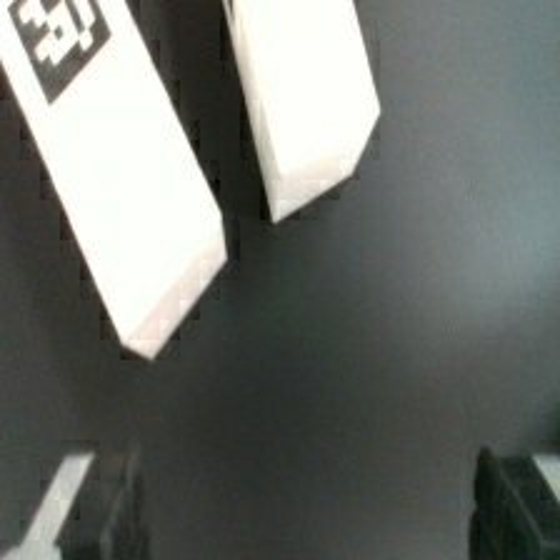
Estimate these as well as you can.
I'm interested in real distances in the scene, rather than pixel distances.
straight-line distance the spot at pixel (326,43) to the spot at pixel (476,166): 0.069m
lens-to-spot at pixel (443,353) distance: 0.136m
the spot at pixel (498,298) vs the spot at pixel (326,43) nearer: The spot at pixel (326,43)
